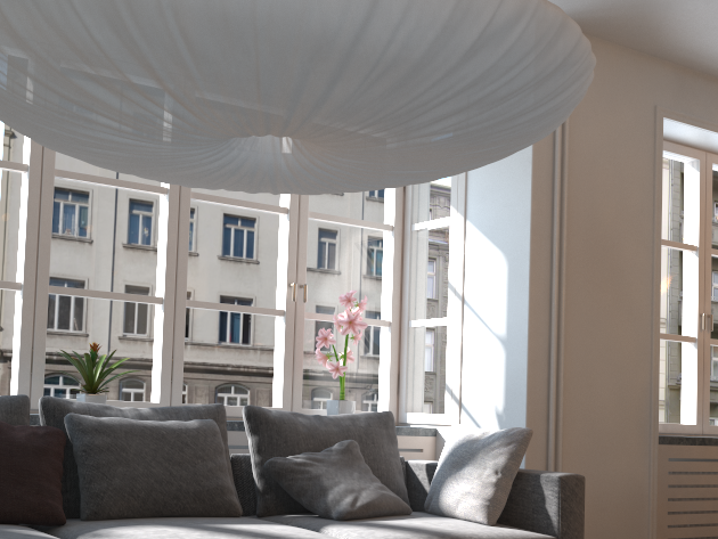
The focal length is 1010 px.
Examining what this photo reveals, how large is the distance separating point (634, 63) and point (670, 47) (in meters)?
0.19

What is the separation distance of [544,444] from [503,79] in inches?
122

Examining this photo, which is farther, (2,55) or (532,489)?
(532,489)

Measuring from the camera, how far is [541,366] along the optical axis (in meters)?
4.87

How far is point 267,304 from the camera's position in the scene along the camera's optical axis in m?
54.2

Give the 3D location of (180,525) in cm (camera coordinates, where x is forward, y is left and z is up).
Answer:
(344, 62, -90)

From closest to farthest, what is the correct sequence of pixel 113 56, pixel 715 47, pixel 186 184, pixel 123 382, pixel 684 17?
1. pixel 113 56
2. pixel 186 184
3. pixel 684 17
4. pixel 715 47
5. pixel 123 382

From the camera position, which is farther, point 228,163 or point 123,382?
point 123,382

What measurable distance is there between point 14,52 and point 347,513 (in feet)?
8.07

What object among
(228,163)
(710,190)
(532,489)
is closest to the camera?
(228,163)

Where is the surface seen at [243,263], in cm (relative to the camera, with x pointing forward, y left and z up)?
(5445, 627, 31)

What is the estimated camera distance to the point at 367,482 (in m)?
4.19

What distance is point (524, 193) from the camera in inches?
196

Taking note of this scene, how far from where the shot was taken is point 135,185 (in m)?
4.74

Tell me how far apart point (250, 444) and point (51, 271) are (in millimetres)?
51511

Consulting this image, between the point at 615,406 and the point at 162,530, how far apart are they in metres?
2.69

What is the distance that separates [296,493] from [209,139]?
2.15 meters

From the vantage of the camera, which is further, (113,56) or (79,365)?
(79,365)

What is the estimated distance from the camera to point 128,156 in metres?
2.40

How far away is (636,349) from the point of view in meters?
5.29

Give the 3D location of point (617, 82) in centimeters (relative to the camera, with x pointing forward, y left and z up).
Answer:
(538, -131, 94)

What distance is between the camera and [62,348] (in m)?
52.7

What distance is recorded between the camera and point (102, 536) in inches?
125
